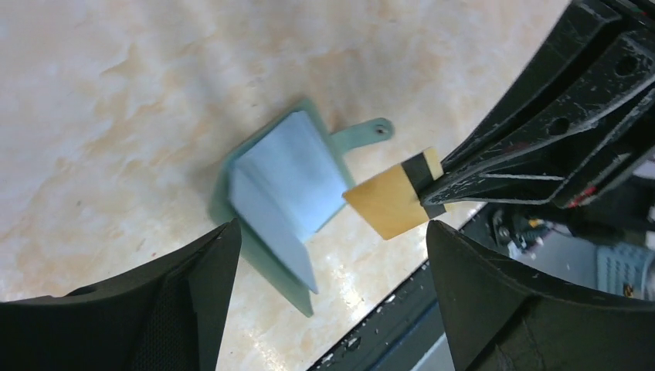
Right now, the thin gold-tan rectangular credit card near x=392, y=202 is 2.3 in from the gripper tips.
